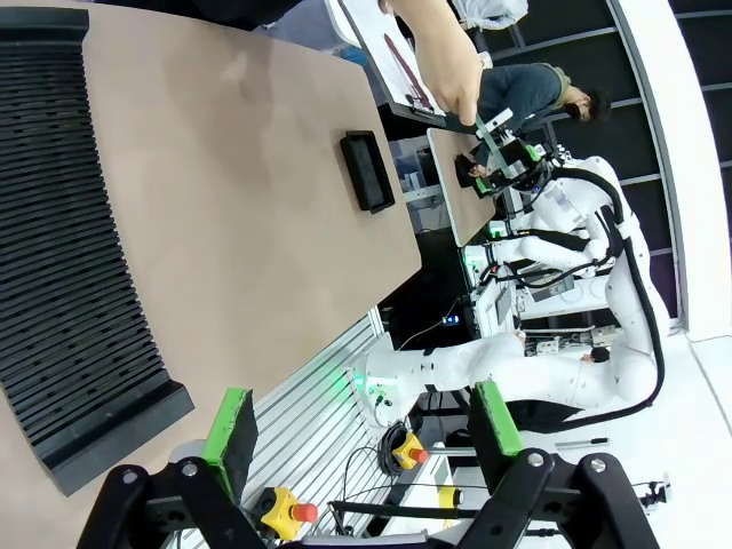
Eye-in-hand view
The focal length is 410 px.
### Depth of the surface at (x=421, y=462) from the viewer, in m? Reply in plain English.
By my estimate, the surface at (x=421, y=462) is 1.110 meters from the camera.

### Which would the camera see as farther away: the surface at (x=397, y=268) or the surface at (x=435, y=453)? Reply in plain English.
Between the surface at (x=397, y=268) and the surface at (x=435, y=453), the object deeper in the scene is the surface at (x=435, y=453).

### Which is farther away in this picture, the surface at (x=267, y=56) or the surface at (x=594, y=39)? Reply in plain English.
Seen from the camera, of the surface at (x=267, y=56) and the surface at (x=594, y=39) the further one is the surface at (x=594, y=39).

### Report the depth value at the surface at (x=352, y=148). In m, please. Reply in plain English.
Looking through the camera, the surface at (x=352, y=148) is about 0.869 meters away.

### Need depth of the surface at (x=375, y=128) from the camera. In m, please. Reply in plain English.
The scene depth at the surface at (x=375, y=128) is 1.044 meters.

